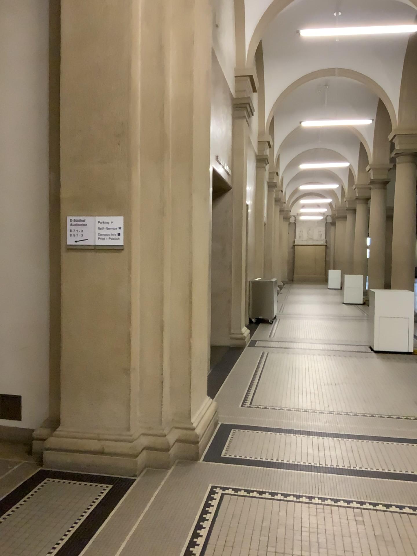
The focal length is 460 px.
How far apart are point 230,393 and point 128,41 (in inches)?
135

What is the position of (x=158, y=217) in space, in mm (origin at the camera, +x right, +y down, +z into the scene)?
(-376, -438, 3430)

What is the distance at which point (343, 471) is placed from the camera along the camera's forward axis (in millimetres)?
3305

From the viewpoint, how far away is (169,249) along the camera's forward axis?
3.50m

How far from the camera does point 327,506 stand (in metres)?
2.84

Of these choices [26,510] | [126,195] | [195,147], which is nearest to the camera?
[26,510]

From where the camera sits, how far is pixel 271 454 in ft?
11.8

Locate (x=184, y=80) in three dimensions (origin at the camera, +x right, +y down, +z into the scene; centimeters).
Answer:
(-19, -148, 350)

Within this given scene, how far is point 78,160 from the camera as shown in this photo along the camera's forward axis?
3.32 m

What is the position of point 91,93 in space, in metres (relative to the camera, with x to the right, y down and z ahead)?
(-0.84, -1.29, 3.28)

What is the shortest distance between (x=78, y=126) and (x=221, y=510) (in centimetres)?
273

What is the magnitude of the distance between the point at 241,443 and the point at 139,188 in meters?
2.17

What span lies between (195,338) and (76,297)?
3.12 feet

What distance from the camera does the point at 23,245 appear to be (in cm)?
374

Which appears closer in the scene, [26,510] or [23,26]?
[26,510]

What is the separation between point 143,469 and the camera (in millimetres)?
3270

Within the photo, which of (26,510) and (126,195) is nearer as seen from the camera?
(26,510)

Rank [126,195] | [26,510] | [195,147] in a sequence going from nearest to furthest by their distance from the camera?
1. [26,510]
2. [126,195]
3. [195,147]

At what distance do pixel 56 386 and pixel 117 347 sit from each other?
0.70m

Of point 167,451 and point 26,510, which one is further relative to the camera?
point 167,451

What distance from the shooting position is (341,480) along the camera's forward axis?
318 centimetres

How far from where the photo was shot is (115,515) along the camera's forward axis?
272 centimetres

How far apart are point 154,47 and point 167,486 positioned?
3.07 metres
